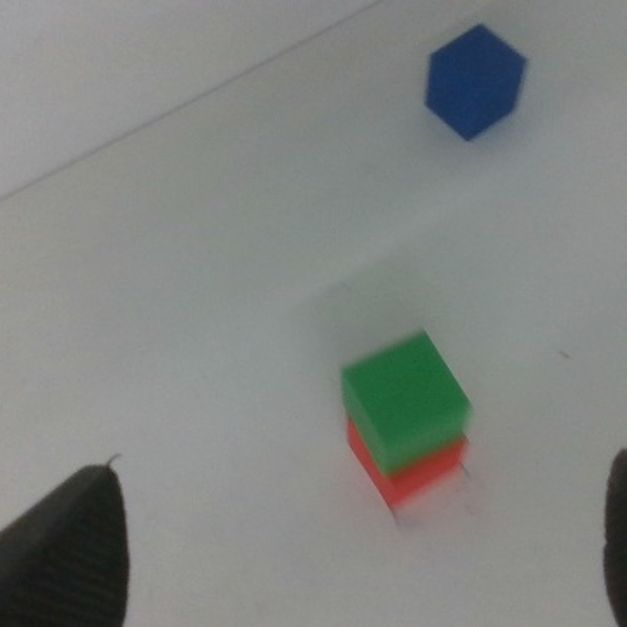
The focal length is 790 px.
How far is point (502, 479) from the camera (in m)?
0.483
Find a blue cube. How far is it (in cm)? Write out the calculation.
Location: (476, 80)
Opposite edges: (439, 116), (509, 46)
Apparent size = √((509 − 439)² + (116 − 46)²) = 99 px
Actual size ≈ 7.1 cm
Distance from the camera = focal length × actual size ÷ apparent size = 790 × 7.1 ÷ 99 = 56.7 cm
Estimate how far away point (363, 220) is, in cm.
59.1
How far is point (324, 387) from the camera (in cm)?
52.2
